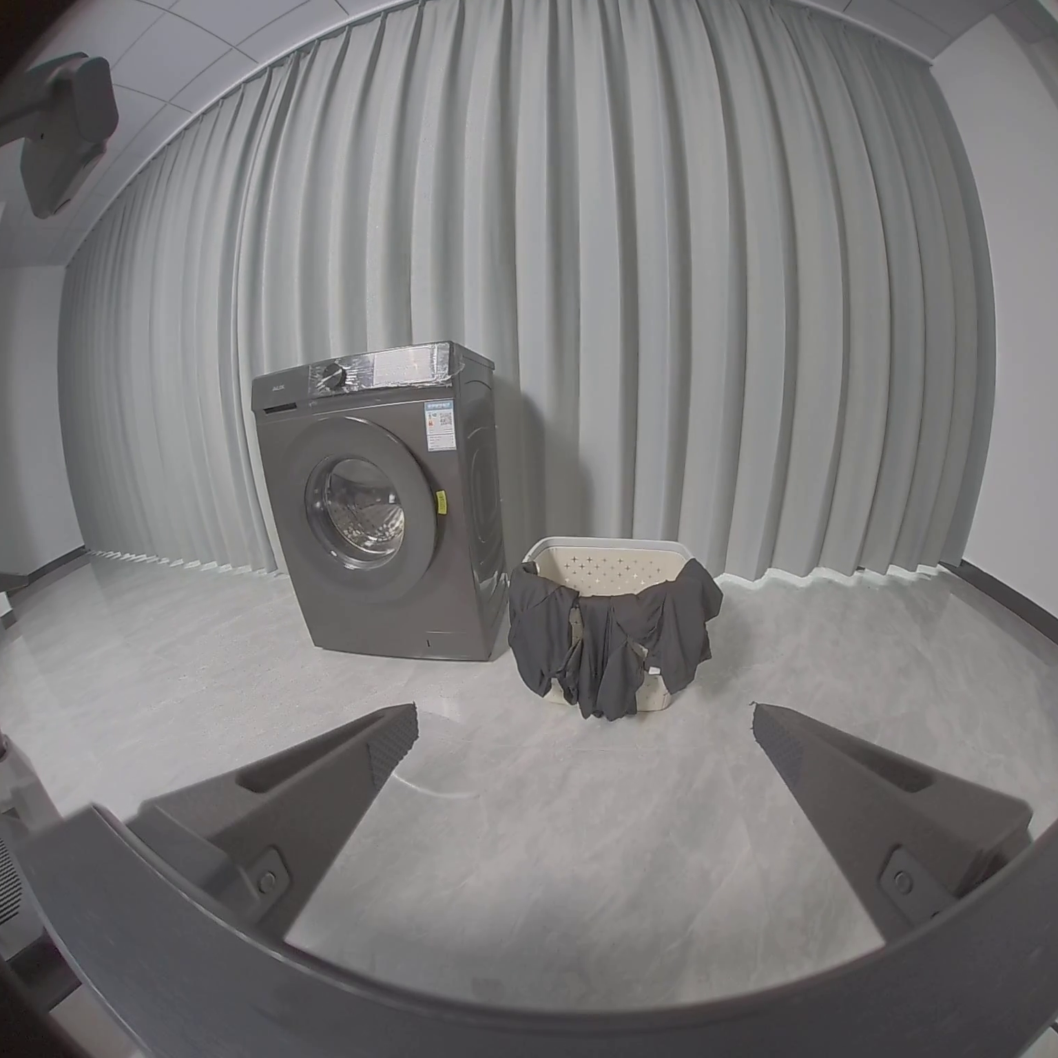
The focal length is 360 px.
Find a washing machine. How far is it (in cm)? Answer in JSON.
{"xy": [377, 446], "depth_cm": 73.1}
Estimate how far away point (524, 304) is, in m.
1.121
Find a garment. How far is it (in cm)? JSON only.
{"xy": [656, 626], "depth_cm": 66.3}
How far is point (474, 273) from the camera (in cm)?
104.6
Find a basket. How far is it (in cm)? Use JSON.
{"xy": [587, 563], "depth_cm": 95.2}
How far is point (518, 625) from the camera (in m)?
0.733
